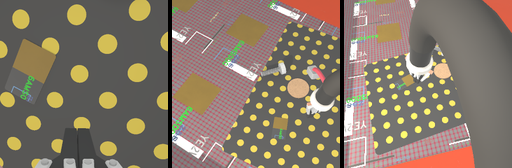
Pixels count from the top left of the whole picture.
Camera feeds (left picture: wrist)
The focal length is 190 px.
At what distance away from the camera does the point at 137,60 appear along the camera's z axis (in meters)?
0.252

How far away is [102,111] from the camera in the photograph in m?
0.277

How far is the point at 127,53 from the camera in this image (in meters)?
0.252

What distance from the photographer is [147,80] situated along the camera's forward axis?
0.257m

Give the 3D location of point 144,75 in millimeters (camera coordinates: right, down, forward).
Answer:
(81, -11, 256)

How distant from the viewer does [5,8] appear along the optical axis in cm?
25.7

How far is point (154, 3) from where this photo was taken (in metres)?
0.233

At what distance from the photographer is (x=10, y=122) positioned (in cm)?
30.2

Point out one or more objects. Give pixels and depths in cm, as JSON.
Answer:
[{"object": "card", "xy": [29, 71], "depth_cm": 27.5}]

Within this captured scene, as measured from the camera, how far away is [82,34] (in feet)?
0.829
